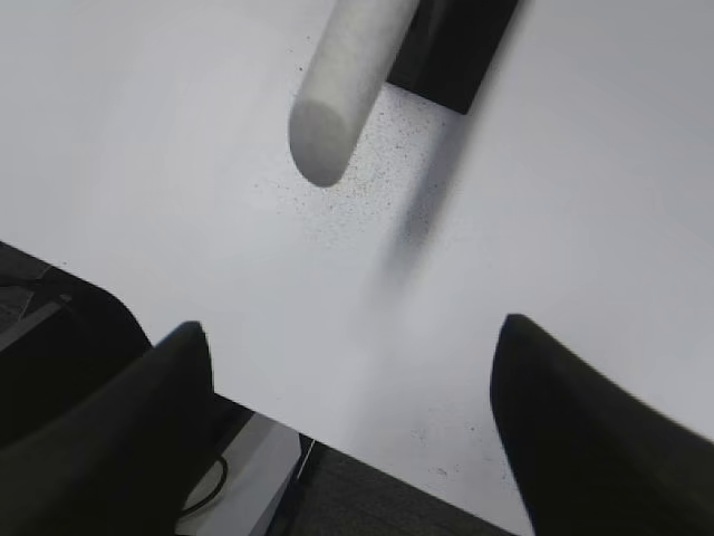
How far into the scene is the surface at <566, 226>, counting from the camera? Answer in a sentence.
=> Along the camera's viewing axis, the surface at <566, 226> is 28.5 centimeters out.
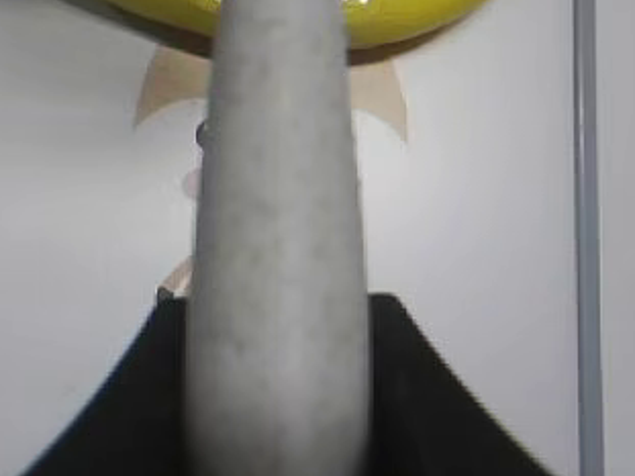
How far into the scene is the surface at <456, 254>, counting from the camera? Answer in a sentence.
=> Along the camera's viewing axis, the surface at <456, 254> is 32.9 centimeters out.
